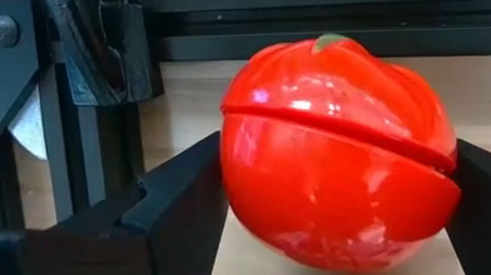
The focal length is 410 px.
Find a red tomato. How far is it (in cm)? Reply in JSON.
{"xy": [336, 153], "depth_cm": 7.5}
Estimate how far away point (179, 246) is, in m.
0.071
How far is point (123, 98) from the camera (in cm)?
10.6
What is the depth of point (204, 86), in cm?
13.1
